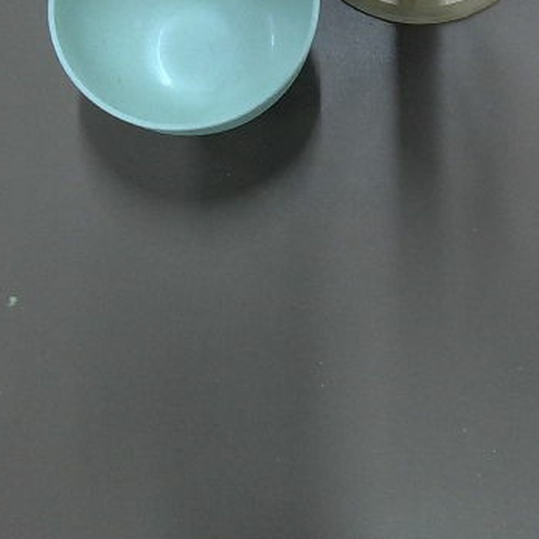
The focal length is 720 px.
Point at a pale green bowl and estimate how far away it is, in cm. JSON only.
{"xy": [184, 3], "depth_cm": 40.3}
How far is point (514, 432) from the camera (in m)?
0.38
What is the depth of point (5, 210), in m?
0.40
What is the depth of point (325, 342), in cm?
38.4
